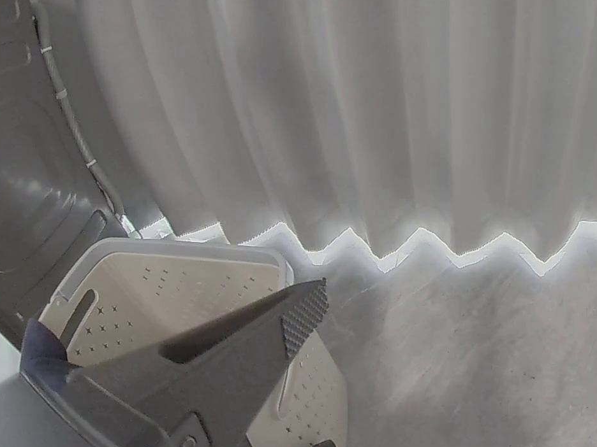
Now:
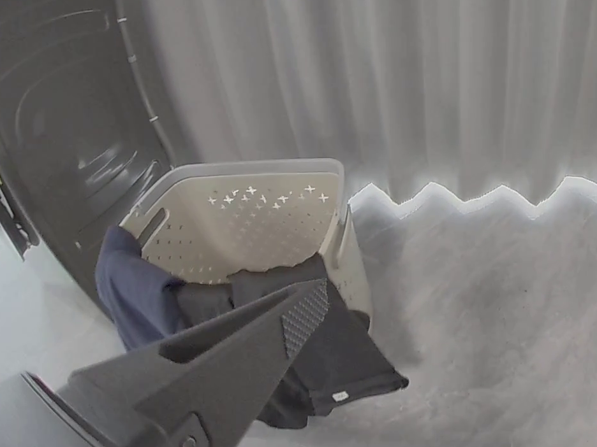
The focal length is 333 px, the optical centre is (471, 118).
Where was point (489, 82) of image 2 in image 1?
[490, 120]
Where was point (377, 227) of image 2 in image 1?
[355, 287]
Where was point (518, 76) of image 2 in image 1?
[527, 111]
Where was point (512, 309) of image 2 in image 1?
[517, 401]
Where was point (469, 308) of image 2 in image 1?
[464, 400]
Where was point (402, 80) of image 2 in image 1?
[376, 118]
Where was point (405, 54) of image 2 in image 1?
[380, 84]
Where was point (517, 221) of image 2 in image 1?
[523, 281]
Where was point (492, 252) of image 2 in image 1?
[493, 324]
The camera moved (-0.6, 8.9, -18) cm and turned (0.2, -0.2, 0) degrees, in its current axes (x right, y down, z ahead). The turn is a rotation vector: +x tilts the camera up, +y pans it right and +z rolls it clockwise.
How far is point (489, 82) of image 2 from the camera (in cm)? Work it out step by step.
Match in image 1: (490, 120)
Lens distortion: small
Without the rotation = (490, 120) rotated by (-0.2, 0.2, 0) degrees = (491, 121)
Shift in y = 121 - 82 = 39 px
Pixels from centre = 121 - 118 = 3 px
Depth = (focal length × move down - pixels from centre × move ahead) / shift = (333 × 8.9 - 3 × (-18)) / 39 = (2963.7 - (-54)) / 39 = 3017.7 / 39 = 77.4 cm
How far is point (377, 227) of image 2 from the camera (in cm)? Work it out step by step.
Match in image 1: (355, 287)
Lens distortion: too large to triangulate
Depth by eye ≈ 86.8 cm
